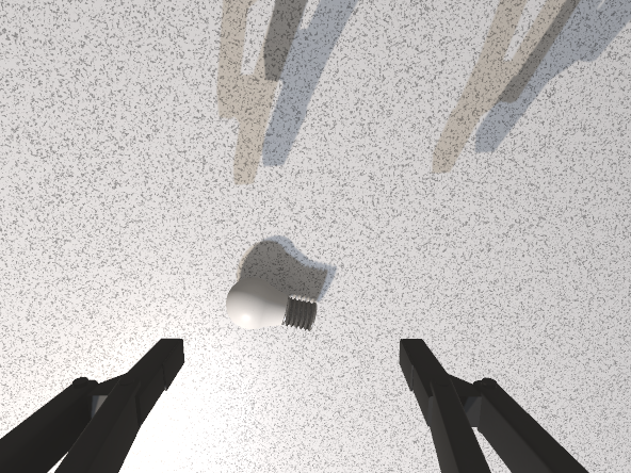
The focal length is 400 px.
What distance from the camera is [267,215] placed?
226mm

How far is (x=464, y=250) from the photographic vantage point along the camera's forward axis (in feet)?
0.783

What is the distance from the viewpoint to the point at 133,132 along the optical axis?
21.1 cm

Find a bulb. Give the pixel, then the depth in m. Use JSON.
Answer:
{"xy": [267, 306], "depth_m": 0.213}

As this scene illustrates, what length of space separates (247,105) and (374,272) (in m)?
0.117

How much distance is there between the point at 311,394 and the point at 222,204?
0.134 metres

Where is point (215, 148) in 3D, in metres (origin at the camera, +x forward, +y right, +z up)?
(0.216, -0.053, 0.047)

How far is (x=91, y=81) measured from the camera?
204 mm

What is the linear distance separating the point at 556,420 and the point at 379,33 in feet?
0.896

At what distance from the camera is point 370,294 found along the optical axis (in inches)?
9.54

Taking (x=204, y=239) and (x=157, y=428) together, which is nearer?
(x=204, y=239)

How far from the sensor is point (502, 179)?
0.751 feet

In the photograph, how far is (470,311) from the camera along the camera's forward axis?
0.818ft

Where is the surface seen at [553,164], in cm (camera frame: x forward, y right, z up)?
(22.8, 13.4, 4.0)

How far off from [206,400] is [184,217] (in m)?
0.119

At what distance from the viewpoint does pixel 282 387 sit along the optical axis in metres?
0.256
